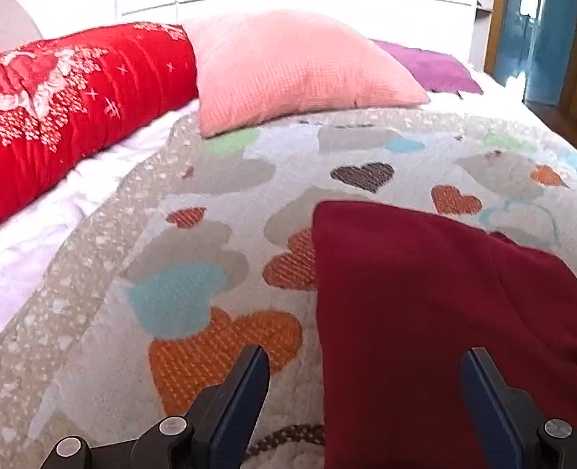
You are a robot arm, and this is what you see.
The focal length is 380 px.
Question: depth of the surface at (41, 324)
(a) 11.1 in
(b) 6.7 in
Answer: (a)

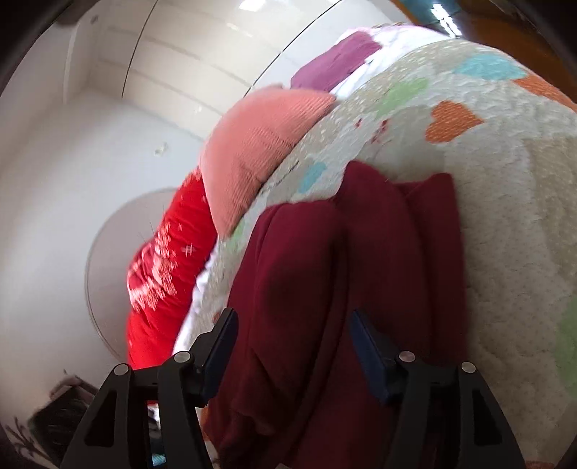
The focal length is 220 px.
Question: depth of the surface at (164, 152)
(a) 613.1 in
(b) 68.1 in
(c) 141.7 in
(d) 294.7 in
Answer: (b)

